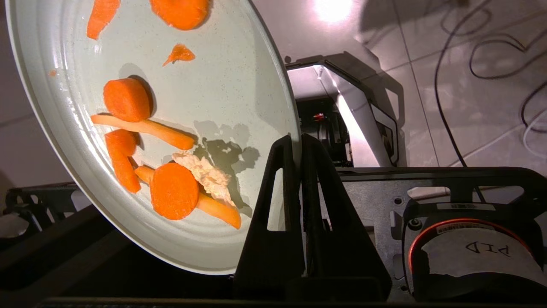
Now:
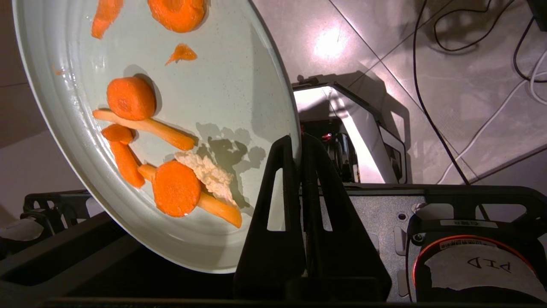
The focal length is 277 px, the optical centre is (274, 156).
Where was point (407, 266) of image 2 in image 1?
[404, 251]
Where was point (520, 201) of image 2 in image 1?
[518, 183]
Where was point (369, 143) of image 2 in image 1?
[360, 121]
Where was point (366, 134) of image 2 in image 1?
[358, 113]
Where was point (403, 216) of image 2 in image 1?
[399, 201]
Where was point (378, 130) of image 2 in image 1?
[370, 108]
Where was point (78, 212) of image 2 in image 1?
[64, 206]
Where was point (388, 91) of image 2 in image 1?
[382, 68]
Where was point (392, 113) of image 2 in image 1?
[386, 89]
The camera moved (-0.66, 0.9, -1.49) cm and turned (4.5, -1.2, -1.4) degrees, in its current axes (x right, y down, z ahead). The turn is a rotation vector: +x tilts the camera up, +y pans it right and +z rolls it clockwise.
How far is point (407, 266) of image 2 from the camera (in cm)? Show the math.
In image 1: (404, 251)
Lens distortion: small
Corrected for the turn = (404, 251) rotated by (-4.5, 1.2, 1.4) degrees = (413, 281)
Disparity in y = 281 - 266 = 15 px
Pixels from centre = 281 - 156 = 125 px
Depth = (focal length * move down - pixels from centre * move ahead) / disparity = (277 * 0.9 - 125 * (-1.49)) / 15 = (249.3 - (-186.25)) / 15 = 435.55 / 15 = 29.0 cm
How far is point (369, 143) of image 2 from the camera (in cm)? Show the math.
In image 1: (360, 121)
Lens distortion: small
Corrected for the turn = (360, 121) rotated by (-4.5, 1.2, 1.4) degrees = (366, 145)
Disparity in x = 366 - 369 = -3 px, too small to triangulate
Depth by eye ~ 79.2 cm
